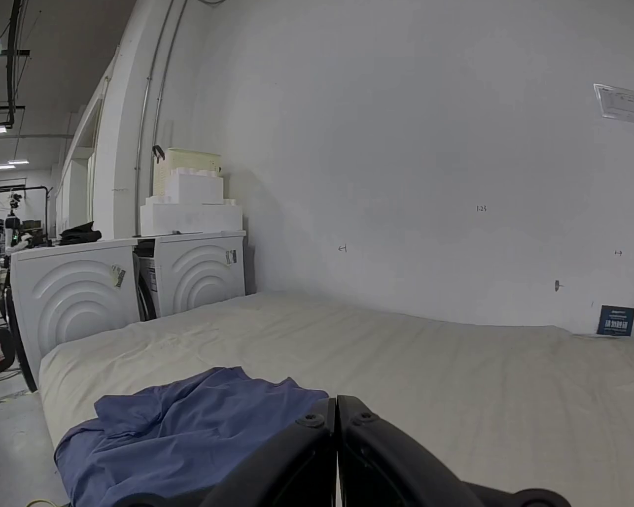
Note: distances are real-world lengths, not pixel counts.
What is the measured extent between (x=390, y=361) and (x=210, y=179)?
1282 mm

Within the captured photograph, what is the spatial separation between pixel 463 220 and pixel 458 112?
18.56 inches

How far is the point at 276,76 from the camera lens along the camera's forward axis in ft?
5.093

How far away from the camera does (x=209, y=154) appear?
159.0cm

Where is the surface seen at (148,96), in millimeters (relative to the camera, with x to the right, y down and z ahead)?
(-1314, -1227, 1724)

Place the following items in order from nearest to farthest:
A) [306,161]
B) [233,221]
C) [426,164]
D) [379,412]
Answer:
[379,412] < [426,164] < [306,161] < [233,221]

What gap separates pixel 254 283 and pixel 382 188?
98.6cm

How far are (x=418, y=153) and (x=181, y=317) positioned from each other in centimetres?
120.1

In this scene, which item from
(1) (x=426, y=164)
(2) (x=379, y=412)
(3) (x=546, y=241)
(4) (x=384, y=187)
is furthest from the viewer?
(4) (x=384, y=187)

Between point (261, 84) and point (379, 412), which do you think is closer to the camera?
point (379, 412)

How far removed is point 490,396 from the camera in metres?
0.466

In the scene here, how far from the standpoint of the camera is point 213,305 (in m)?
1.215

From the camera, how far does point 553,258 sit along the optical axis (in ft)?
2.679

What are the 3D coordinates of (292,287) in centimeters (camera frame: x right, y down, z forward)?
(-14.2, 19.3, 157.1)

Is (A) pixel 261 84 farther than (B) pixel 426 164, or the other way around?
(A) pixel 261 84

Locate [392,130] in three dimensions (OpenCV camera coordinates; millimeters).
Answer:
(332, -564, 1173)

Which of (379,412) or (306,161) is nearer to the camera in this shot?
(379,412)

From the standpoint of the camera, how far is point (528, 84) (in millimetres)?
799

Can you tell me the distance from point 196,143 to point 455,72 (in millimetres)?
1934

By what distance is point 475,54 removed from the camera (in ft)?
2.974

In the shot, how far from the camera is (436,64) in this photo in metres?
1.014

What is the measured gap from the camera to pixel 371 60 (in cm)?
118.9

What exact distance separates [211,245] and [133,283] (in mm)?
455
